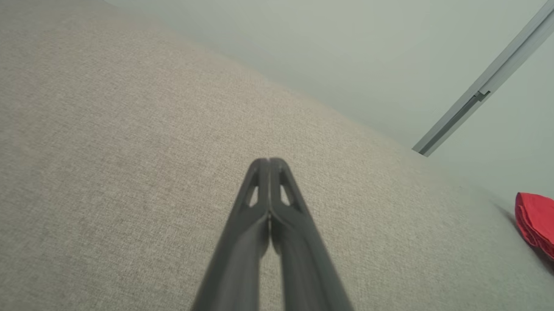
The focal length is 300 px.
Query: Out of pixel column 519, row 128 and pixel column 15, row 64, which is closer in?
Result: pixel column 15, row 64
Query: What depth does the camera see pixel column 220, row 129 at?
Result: approx. 31.4 cm
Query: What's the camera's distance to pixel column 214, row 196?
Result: approx. 24.9 cm
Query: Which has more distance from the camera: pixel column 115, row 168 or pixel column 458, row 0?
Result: pixel column 458, row 0
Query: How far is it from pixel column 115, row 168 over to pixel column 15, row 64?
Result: approx. 14.9 cm
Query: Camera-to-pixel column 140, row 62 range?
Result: approx. 34.5 cm
